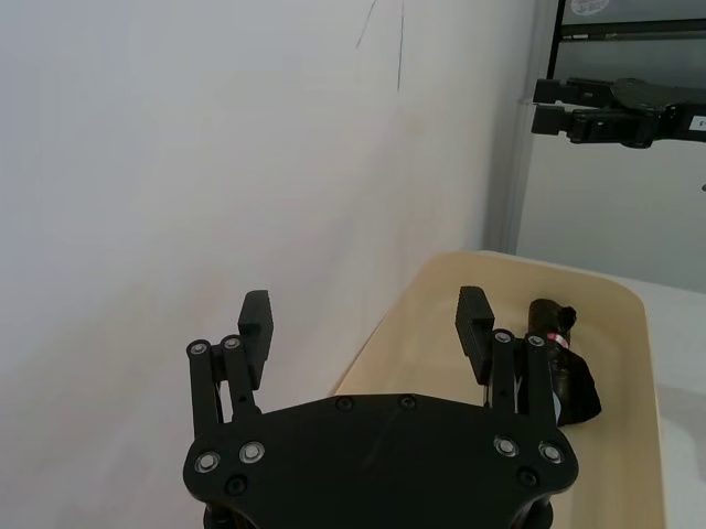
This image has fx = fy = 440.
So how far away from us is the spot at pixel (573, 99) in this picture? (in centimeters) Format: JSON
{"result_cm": 32.4}
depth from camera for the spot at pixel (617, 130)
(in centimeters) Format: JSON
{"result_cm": 28.3}
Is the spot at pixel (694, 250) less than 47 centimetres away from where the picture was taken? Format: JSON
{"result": false}
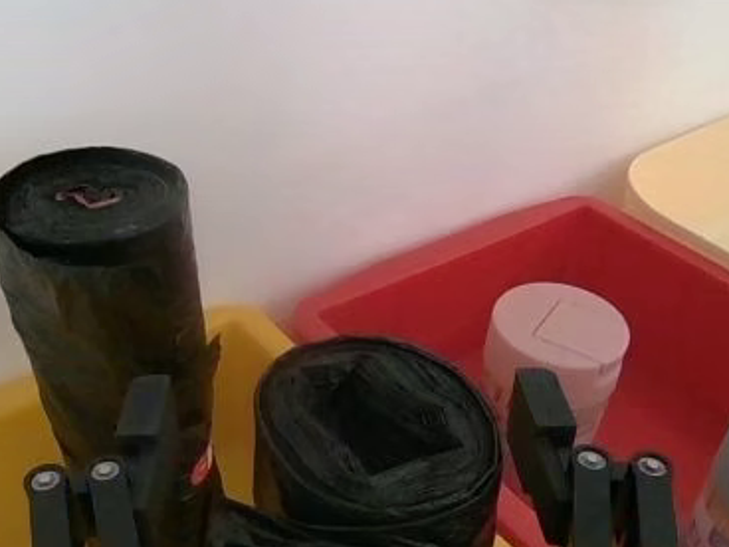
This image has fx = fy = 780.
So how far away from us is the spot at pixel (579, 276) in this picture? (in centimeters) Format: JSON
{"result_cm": 41.1}
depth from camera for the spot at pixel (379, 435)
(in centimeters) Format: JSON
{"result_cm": 14.3}
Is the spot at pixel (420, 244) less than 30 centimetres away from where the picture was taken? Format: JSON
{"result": false}
